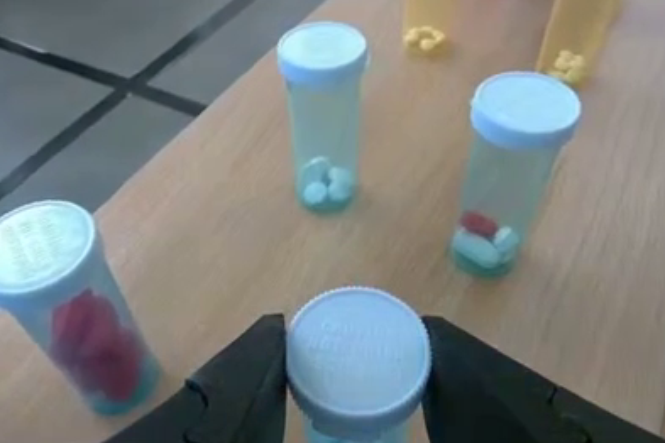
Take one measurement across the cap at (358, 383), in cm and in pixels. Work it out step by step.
Actual size ≈ 2.7 cm
Edges: (358, 288), (358, 438)
Apparent size = 438 - 288 = 150 px
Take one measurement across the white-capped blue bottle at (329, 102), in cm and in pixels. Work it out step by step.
Actual size ≈ 6.4 cm
Edges: (318, 23), (344, 207)
Apparent size = sqrt((344 - 318)^2 + (207 - 23)^2) = 186 px
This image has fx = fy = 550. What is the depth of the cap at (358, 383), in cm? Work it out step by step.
Depth = focal length * actual size / apparent size = 550 * 2.7 / 150 = 9.9 cm
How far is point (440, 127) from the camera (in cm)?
22.7
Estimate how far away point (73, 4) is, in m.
2.429
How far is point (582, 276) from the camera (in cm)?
17.6
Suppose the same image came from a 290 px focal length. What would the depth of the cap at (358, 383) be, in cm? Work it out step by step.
Depth = focal length * actual size / apparent size = 290 * 2.7 / 150 = 5.2 cm
